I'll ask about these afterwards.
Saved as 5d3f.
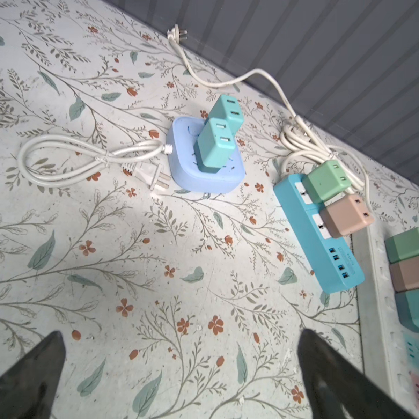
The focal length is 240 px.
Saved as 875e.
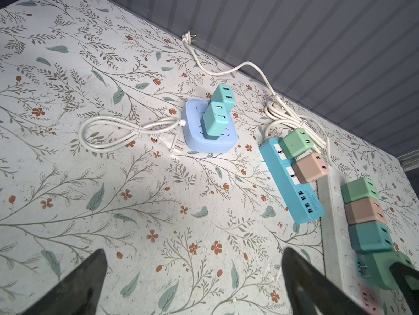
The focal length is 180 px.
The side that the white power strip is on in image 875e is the right.
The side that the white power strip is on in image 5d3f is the right.
